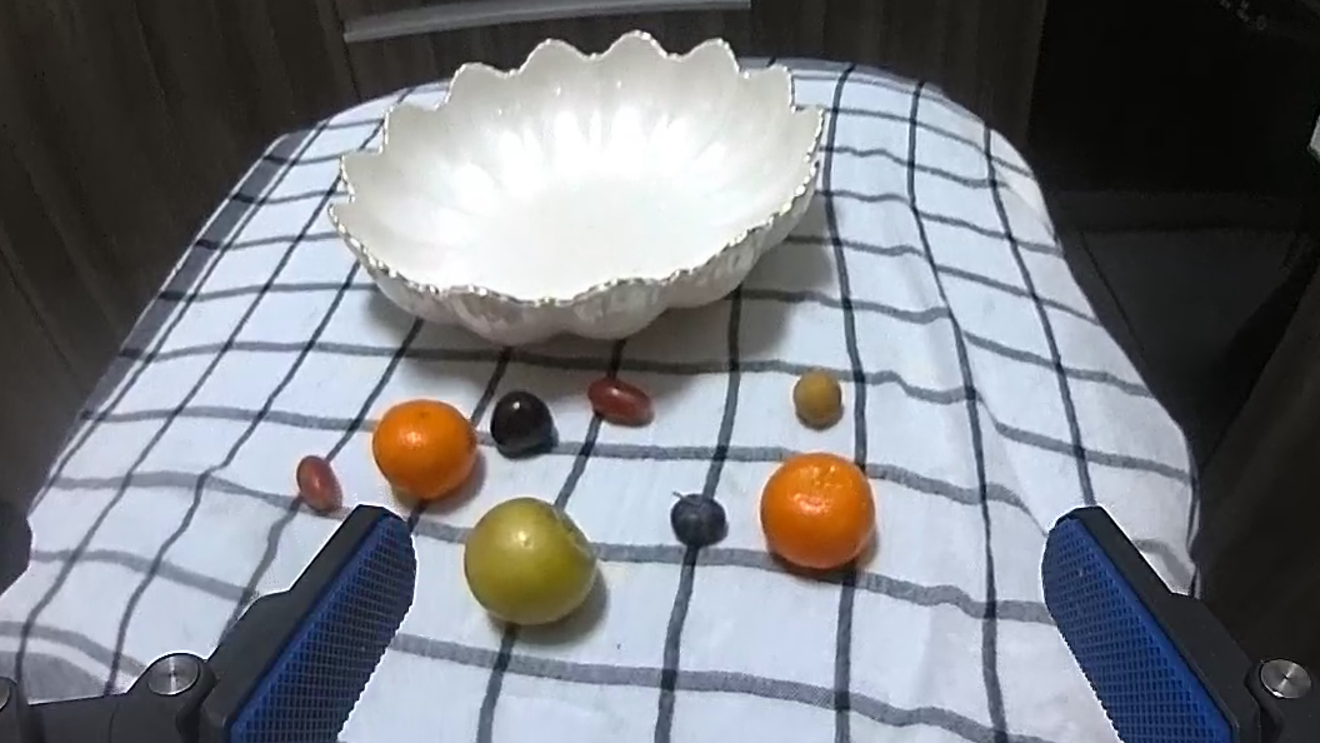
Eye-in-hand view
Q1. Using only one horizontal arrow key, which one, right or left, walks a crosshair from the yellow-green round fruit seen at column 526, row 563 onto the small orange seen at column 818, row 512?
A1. Right.

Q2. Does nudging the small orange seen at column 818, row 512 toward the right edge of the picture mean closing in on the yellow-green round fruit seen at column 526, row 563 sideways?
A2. No.

